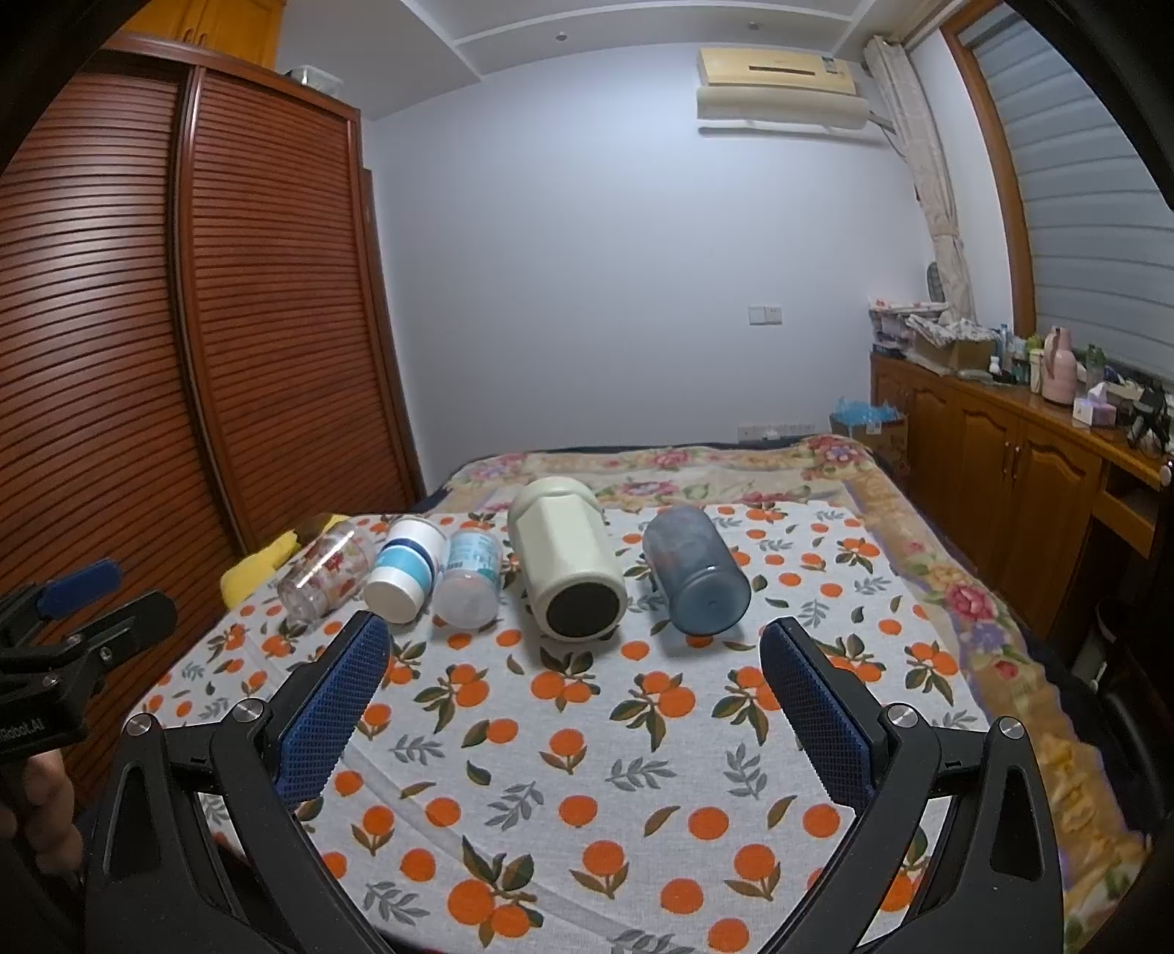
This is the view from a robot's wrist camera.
Prompt: The orange-print cloth and the blue translucent cup: which of them is farther from the lens? Reply in plain English.
Response: Comparing the orange-print cloth with the blue translucent cup, the object at greater depth is the blue translucent cup.

Prompt: Would a 1.7 inches slot accommodate the blue translucent cup widthwise? Write 1 for yes and 0 for no.
Response: 0

